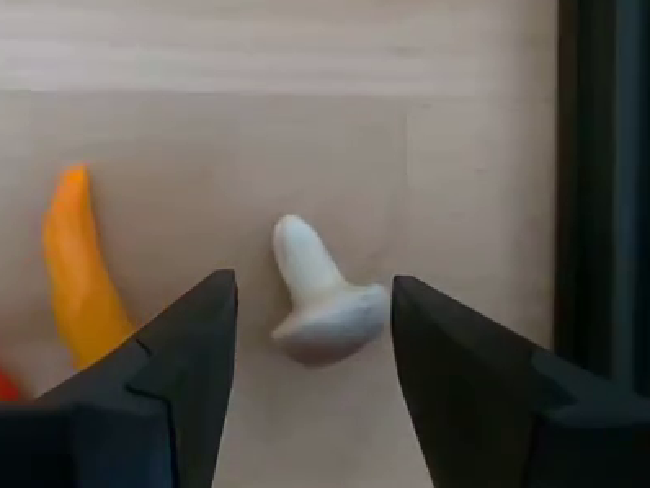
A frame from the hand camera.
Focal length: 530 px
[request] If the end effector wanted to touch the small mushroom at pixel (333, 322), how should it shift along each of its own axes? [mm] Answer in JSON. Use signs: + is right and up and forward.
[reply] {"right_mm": 3, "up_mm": -9, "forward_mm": 3}
